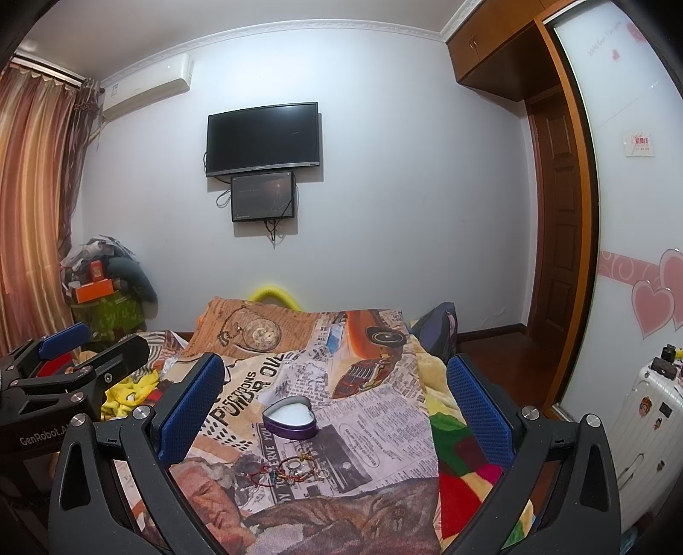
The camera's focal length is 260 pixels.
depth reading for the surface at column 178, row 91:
1.3 metres.
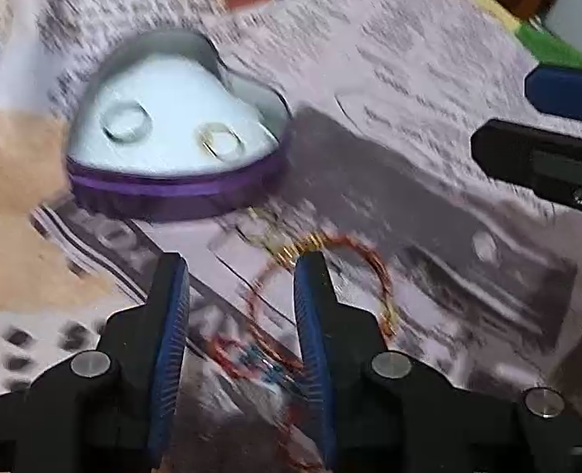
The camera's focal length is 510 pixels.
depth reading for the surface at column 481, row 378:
0.2 metres.
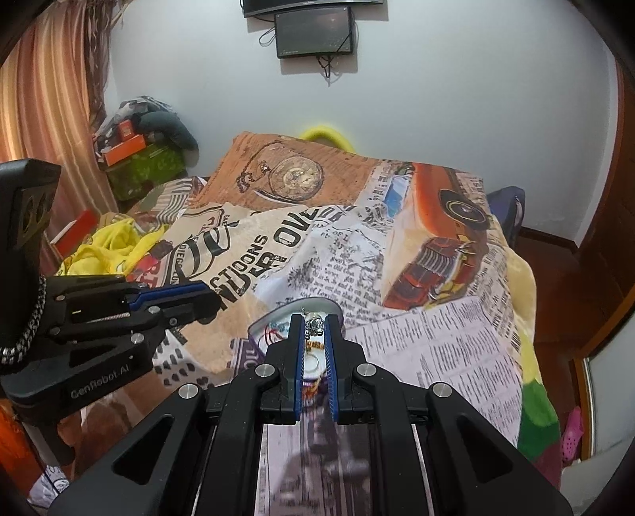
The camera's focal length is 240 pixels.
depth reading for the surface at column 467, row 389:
0.2 metres.
